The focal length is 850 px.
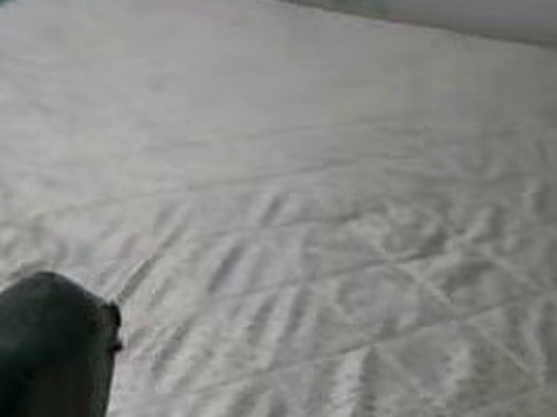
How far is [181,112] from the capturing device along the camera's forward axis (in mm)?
991

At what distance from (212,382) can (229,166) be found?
12.95 inches

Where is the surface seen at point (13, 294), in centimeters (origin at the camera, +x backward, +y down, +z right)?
(-8.8, 0.9, -2.7)

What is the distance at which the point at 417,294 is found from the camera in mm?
708

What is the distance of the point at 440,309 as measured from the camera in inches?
27.12

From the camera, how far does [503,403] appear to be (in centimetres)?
59.5

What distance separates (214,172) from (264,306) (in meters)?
0.230

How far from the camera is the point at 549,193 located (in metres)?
0.873

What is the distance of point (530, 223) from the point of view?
0.821 meters

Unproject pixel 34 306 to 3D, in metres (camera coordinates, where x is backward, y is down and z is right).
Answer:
(-0.083, 0.010, -0.023)

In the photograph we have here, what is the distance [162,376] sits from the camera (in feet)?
1.973

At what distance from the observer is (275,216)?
0.800 metres

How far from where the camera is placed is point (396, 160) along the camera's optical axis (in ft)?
3.014

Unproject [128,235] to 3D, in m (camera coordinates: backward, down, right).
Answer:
(-0.761, 0.025, -0.131)

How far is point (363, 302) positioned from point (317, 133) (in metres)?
0.317

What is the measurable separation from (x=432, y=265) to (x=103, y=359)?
26.49 inches
